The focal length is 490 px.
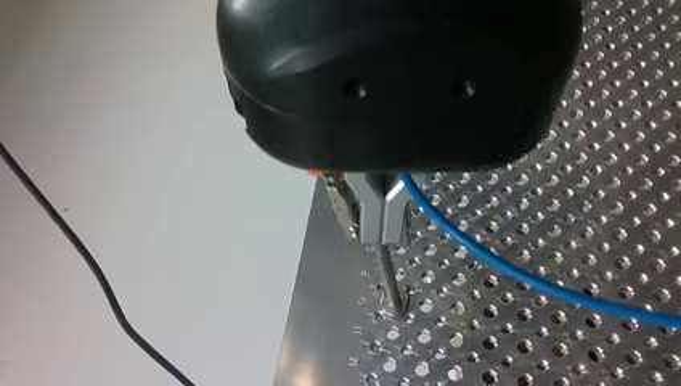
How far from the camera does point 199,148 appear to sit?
0.422 meters

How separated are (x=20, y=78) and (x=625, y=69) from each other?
579 mm

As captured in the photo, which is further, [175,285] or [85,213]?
[85,213]

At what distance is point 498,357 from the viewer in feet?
0.970

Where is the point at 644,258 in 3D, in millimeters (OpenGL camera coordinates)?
(189, -31, -309)

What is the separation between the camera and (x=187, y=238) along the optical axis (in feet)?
1.242

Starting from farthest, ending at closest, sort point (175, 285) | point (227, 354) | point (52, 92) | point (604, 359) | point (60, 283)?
1. point (52, 92)
2. point (60, 283)
3. point (175, 285)
4. point (227, 354)
5. point (604, 359)

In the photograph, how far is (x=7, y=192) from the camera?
439mm

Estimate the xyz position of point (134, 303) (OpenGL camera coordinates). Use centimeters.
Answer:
(-15.5, -7.0, -35.9)

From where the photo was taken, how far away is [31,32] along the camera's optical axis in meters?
0.552

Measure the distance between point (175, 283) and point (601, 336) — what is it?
0.286m

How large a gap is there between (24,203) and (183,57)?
197 mm

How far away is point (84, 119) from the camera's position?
1.527ft

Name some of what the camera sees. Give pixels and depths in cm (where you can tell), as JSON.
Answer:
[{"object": "thin post", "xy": [394, 285], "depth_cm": 28.6}, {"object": "blue cable", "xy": [500, 266]}]

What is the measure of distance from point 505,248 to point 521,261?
13 mm

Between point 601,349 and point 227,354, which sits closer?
point 601,349

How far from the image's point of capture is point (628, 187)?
334 millimetres

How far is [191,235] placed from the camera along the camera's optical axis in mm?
379
